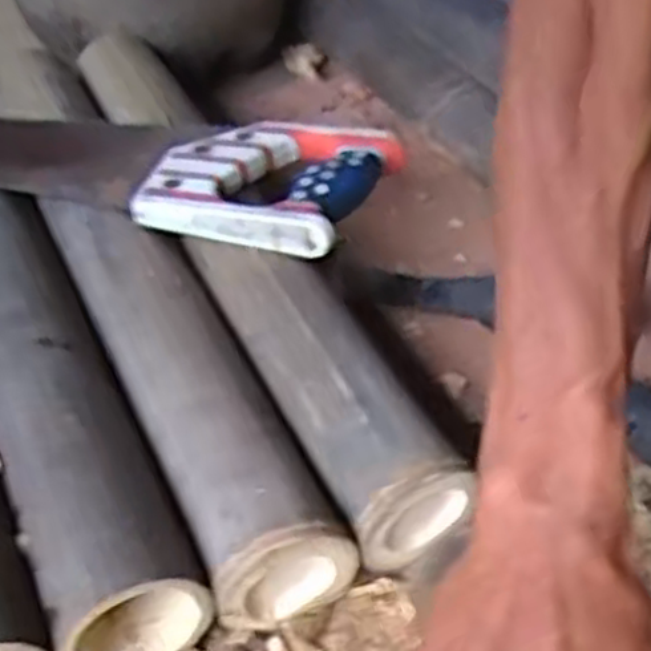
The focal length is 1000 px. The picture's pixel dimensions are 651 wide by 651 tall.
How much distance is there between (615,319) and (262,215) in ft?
1.00

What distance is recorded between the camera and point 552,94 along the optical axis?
0.34 m

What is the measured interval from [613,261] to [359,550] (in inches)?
8.55

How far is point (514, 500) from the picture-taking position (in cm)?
32.7

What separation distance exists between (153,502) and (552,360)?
0.23m

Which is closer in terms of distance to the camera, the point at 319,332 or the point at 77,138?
the point at 319,332

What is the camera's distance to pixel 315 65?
939 millimetres

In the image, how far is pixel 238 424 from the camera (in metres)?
0.51

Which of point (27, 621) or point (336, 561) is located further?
point (336, 561)

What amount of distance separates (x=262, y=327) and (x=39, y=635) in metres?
0.22

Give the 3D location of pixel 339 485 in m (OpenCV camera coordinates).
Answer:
(0.007, 0.080, 0.496)

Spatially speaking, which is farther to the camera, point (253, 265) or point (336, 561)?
point (253, 265)

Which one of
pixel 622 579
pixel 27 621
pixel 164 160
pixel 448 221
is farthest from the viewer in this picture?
pixel 448 221

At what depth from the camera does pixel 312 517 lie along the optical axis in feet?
1.54

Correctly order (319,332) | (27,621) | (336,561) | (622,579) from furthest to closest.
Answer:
(319,332)
(336,561)
(27,621)
(622,579)

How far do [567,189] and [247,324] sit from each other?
28.1cm

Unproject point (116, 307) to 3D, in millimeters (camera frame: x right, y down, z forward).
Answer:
(-122, -10, 589)

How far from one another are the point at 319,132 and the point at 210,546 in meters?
0.32

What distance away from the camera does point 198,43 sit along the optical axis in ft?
2.85

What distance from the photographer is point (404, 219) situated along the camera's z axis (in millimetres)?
752

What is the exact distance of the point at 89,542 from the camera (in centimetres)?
44.6

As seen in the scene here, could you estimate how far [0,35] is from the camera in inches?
39.15

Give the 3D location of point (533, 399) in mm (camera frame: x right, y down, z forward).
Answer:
(70, 25, 332)
